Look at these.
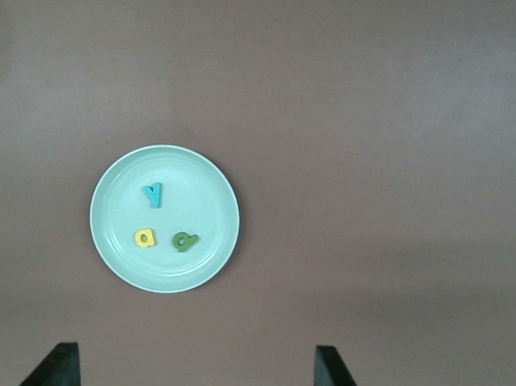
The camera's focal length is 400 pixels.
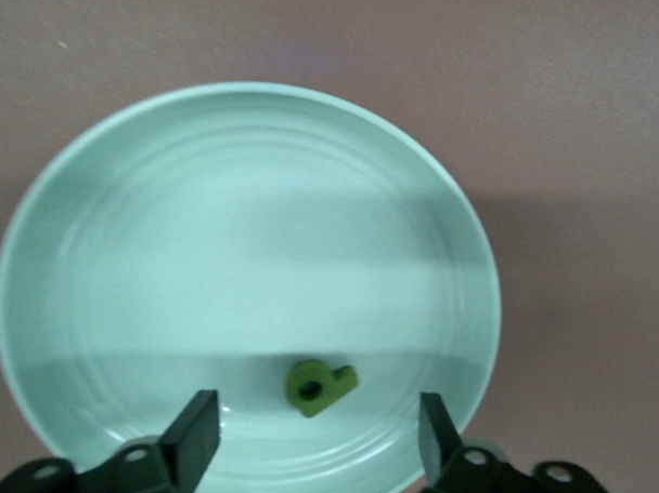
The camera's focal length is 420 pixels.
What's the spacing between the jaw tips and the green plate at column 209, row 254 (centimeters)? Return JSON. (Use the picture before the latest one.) {"answer_cm": 38.6}
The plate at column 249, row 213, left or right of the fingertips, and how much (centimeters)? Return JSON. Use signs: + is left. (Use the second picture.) {"left_cm": 3.1}
